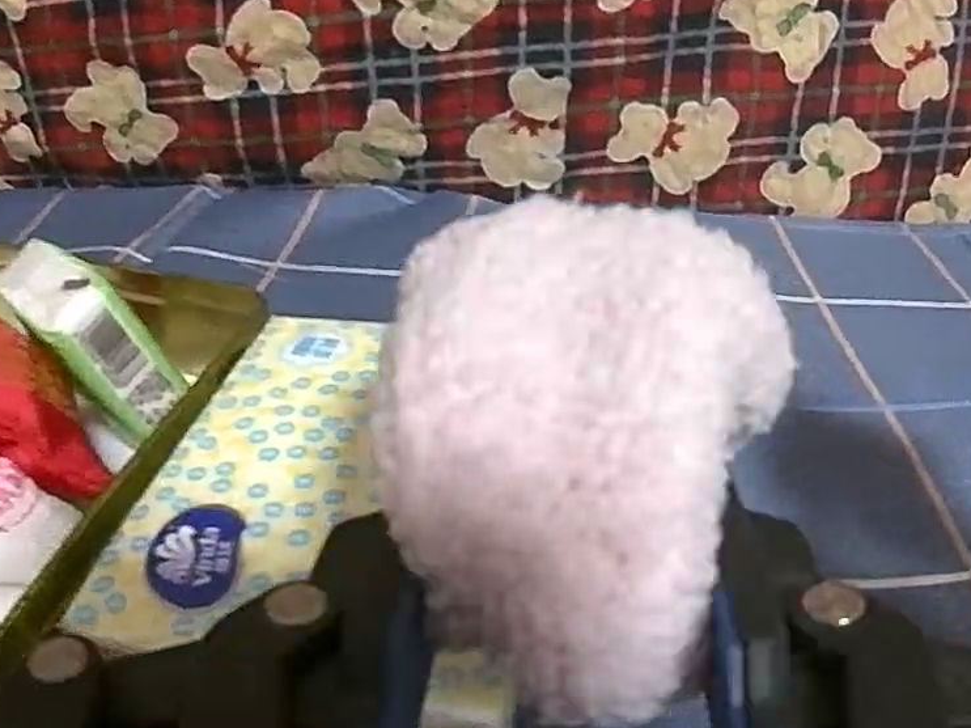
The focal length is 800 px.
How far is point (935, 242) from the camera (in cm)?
45.2
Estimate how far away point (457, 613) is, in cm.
8.4
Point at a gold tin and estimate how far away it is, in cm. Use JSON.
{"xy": [157, 443], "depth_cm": 17.5}
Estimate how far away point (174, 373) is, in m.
0.222
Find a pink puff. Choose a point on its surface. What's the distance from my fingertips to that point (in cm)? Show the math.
Where the fingertips would meet: pixel (563, 459), depth ≈ 13.1 cm
Pink puff: pixel (575, 443), depth ≈ 8.9 cm
Forward = object depth - fingertip depth = 8.9 - 13.1 = -4.2 cm
Right of the fingertips ≈ 0.1 cm
Down from the fingertips ≈ -1.3 cm
Straight-line distance = √(forward² + right² + down²) = √((-4.2)² + 0.1² + (-1.3)²) = 4.4 cm
